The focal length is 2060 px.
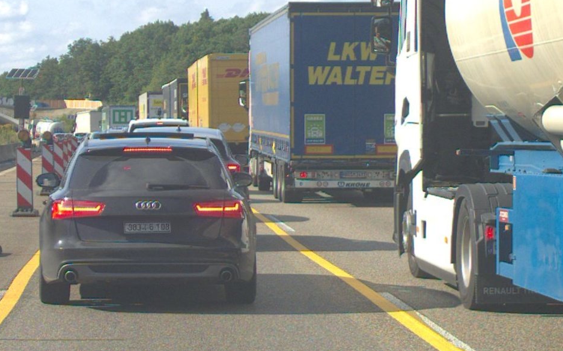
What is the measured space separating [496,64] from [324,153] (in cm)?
2349

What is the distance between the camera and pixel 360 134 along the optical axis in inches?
1590

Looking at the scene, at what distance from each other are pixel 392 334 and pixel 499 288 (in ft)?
5.01

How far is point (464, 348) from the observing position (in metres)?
14.5

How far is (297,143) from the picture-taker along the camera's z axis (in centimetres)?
4256

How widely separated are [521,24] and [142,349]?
12.1 ft

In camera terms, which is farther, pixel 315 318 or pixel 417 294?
pixel 417 294

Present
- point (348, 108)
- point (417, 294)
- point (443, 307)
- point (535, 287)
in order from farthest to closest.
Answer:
1. point (348, 108)
2. point (417, 294)
3. point (443, 307)
4. point (535, 287)

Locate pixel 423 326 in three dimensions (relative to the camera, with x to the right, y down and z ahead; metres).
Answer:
(1.09, 1.15, 15.88)

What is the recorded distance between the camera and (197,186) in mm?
17403

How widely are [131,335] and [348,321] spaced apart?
2119 mm

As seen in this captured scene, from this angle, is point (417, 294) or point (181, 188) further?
point (417, 294)

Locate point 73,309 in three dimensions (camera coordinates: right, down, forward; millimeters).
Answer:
(-1741, 1113, 17185)

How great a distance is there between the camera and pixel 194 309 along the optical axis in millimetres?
17299

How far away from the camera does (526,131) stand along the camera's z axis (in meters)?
17.8

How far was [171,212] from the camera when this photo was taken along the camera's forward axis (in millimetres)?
16682

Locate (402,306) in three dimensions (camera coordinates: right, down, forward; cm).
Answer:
(103, 111, 1763)

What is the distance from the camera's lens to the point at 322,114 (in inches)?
1587

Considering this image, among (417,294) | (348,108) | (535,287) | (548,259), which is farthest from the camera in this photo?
(348,108)

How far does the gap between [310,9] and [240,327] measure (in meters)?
24.5

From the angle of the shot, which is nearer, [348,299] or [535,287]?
[535,287]

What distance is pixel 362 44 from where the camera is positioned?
132 ft

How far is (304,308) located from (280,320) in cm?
118
